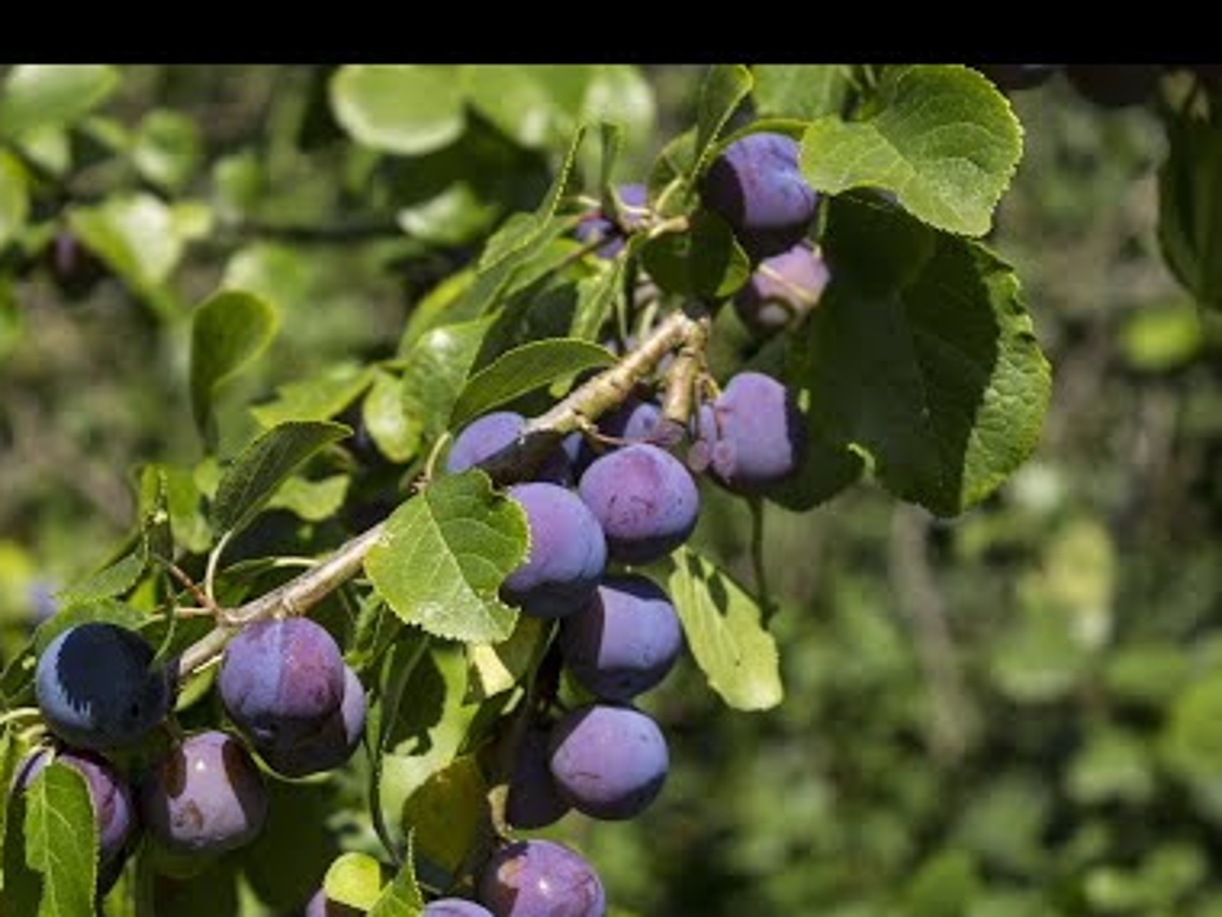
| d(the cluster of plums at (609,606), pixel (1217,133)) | 24.5 centimetres |
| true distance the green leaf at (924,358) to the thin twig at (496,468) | 10.5 centimetres |
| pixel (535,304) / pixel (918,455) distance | 9.6 centimetres |
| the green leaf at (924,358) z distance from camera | 69.6 centimetres |
